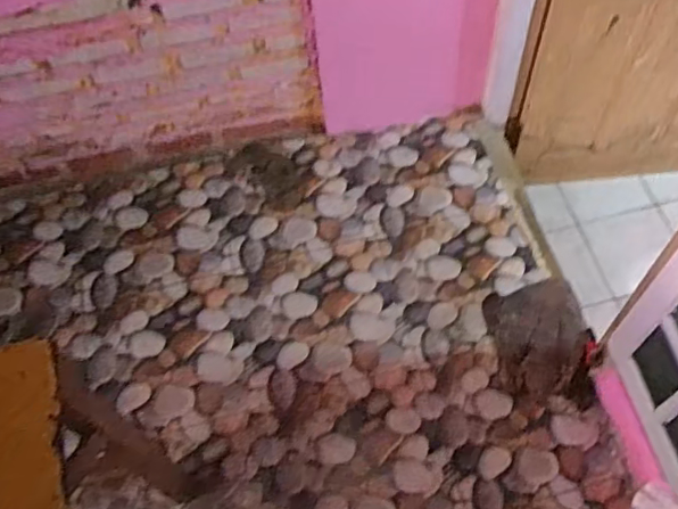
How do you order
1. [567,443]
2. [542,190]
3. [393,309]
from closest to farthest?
1. [567,443]
2. [393,309]
3. [542,190]

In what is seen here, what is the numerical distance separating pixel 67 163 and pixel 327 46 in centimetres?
82.5

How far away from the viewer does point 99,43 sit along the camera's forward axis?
168.0 cm

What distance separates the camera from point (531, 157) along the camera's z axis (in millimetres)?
2160

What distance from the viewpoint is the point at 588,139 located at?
2.122 meters

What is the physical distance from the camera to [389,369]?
64.43 inches

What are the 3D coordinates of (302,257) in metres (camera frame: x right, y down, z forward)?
(-0.099, 0.014, 1.850)

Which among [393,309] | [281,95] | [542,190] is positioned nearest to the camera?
[393,309]

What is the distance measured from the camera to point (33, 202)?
206.6cm

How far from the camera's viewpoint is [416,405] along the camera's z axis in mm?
1571

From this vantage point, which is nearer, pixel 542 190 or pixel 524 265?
pixel 524 265

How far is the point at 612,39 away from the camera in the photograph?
5.794ft

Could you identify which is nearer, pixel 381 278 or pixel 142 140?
pixel 381 278

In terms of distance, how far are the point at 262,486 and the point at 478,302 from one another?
733 millimetres

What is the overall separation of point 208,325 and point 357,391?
1.491 ft

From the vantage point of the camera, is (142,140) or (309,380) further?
(142,140)

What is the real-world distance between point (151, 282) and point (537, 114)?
1.279 metres

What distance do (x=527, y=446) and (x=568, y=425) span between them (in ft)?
0.396

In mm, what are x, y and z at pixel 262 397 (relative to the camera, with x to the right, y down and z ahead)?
(-191, 370, 1641)

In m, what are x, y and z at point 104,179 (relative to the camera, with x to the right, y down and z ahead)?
(-0.700, -0.219, 2.048)

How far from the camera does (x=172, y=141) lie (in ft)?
6.487

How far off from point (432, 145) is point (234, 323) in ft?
2.716

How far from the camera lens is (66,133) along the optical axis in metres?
1.904
